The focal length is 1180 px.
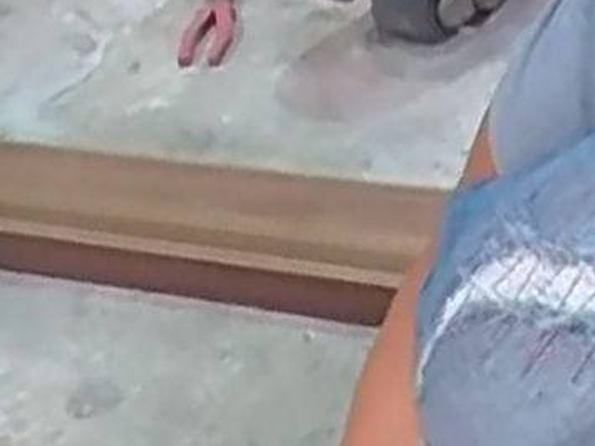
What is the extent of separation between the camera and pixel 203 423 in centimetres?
79.3

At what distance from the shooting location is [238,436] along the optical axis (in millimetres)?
781

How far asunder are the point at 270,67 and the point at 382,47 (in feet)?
0.381

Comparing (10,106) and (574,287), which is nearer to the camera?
(574,287)

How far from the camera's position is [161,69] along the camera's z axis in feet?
3.937

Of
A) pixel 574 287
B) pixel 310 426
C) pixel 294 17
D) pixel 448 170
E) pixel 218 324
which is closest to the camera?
pixel 574 287

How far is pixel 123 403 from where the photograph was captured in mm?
809

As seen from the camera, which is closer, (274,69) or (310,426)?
(310,426)

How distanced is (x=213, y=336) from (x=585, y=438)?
608mm

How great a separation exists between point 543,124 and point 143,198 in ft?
1.943

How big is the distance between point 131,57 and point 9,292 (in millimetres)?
387

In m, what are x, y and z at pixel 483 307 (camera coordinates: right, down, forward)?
(0.045, 0.020, 0.287)

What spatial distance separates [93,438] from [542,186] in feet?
1.820

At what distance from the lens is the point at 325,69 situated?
46.47 inches

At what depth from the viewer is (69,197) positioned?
36.48 inches

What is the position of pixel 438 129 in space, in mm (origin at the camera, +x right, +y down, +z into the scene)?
(123, -82, 1044)

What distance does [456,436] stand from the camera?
0.976 ft

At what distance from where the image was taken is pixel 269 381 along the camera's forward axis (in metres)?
0.819

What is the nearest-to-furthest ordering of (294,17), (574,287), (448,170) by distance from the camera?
(574,287) < (448,170) < (294,17)

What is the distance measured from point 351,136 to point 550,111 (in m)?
0.691

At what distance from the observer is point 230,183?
0.938 meters

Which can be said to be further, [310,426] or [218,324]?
[218,324]

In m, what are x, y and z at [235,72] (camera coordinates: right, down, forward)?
(-0.062, -0.151, 1.182)
